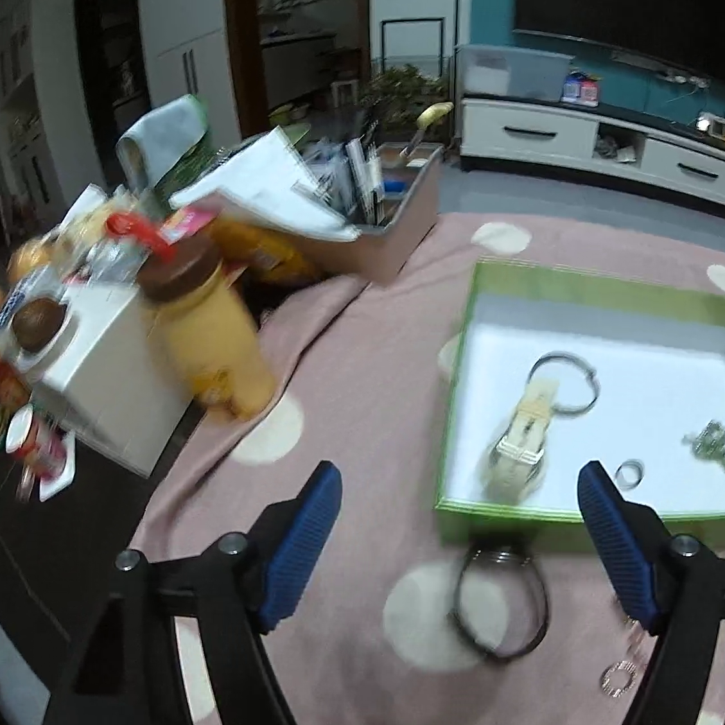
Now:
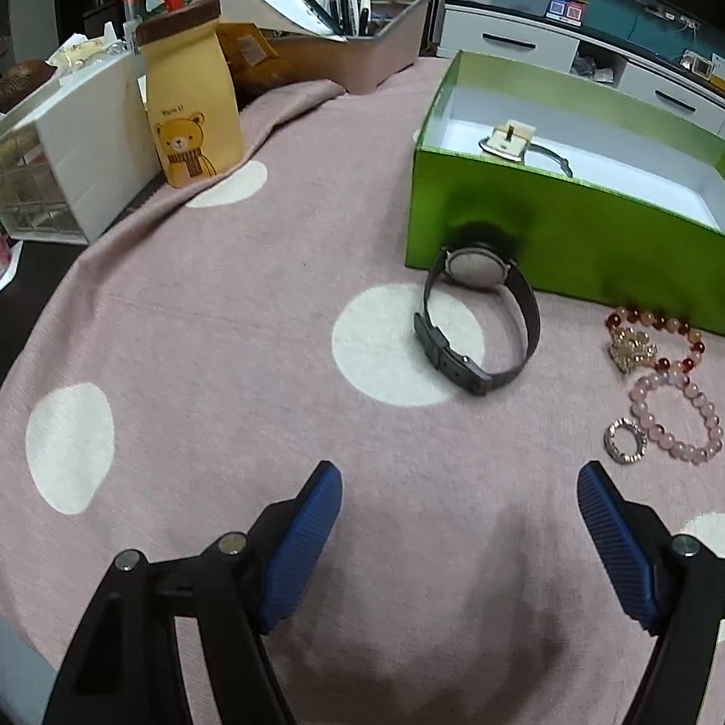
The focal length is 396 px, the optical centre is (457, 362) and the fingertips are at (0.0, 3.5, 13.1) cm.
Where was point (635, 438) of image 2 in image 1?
[628, 675]
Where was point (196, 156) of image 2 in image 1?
[230, 403]
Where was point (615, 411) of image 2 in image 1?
[613, 657]
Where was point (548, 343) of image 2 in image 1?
[560, 607]
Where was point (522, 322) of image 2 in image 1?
[539, 598]
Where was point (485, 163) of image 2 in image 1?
[502, 512]
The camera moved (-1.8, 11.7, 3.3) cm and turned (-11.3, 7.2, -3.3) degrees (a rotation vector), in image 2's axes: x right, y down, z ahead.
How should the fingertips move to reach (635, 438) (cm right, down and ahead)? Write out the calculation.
Match in image 1: (628, 675)
Lens distortion: too large to triangulate
Estimated depth ≈ 17.6 cm
Right of the camera ≈ 8.7 cm
Down from the camera ≈ 3.7 cm
Offset = (right, down, depth) - fingertips = (8.7, 3.7, 17.6) - (0.0, 3.5, 13.1) = (8.7, 0.2, 4.5) cm
If I closed now, would that point be between the fingertips? no
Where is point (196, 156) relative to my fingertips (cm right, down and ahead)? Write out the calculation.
Match in image 1: (230, 403)
Lens distortion: too large to triangulate
Estimated depth ≈ 20.6 cm
Right of the camera ≈ -18.5 cm
Down from the camera ≈ -14.6 cm
Offset = (right, down, depth) - fingertips = (-18.5, -14.6, 20.6) - (0.0, 3.5, 13.1) = (-18.5, -18.1, 7.5) cm
If I closed now, would that point be between the fingertips? no
